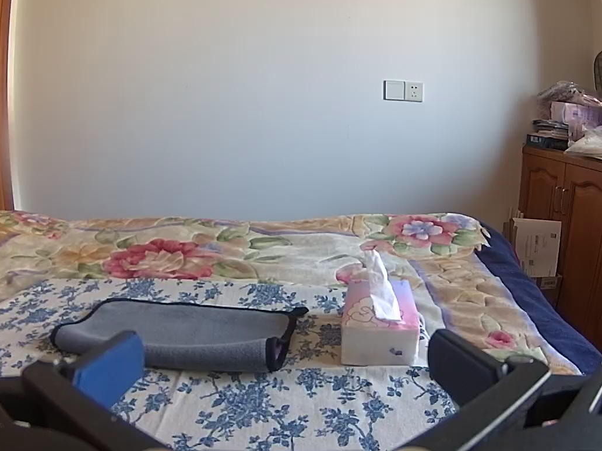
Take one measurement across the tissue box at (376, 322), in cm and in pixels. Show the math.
Actual size ~ 8.8 cm
Opposite edges: (341, 322), (418, 322)
Size in the image = 418 - 341 = 77 px
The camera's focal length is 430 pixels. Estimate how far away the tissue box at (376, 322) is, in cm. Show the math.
Depth = focal length * actual size / size in the image = 430 * 8.8 / 77 = 49.1 cm
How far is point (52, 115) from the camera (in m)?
1.831
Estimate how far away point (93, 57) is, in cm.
174.9
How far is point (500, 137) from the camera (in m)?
1.723
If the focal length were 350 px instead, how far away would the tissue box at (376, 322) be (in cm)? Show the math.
Depth = focal length * actual size / size in the image = 350 * 8.8 / 77 = 40.0 cm
